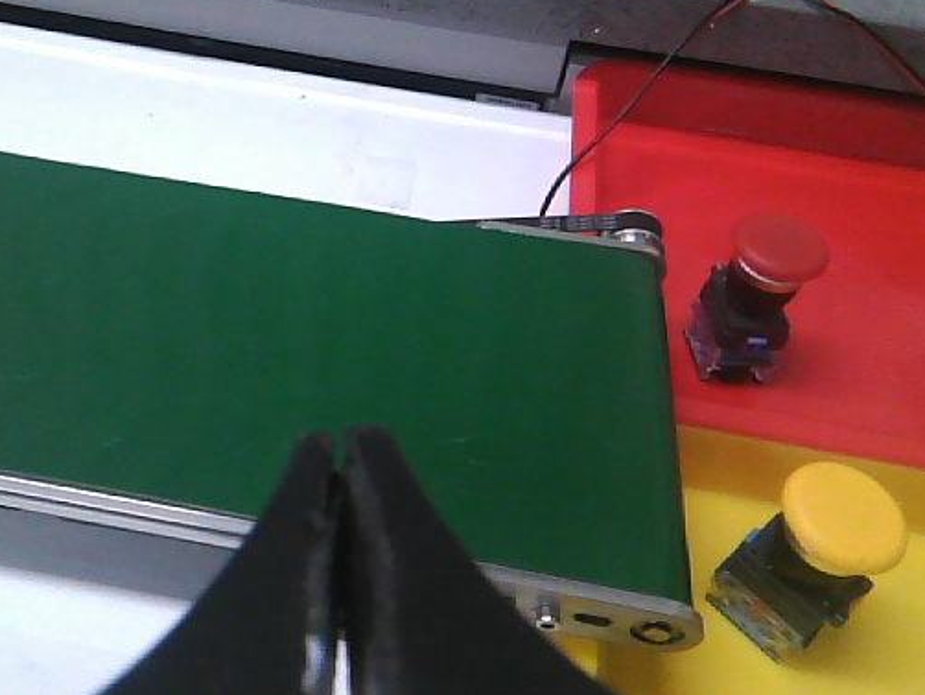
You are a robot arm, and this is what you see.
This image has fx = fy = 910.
- Hey, how wide's the yellow button near (848, 528)?
1) 1.5 inches
2) 2.1 inches
- 1
- What is the depth value of the red tray?
1) 20.9 inches
2) 41.1 inches
3) 10.6 inches
- 1
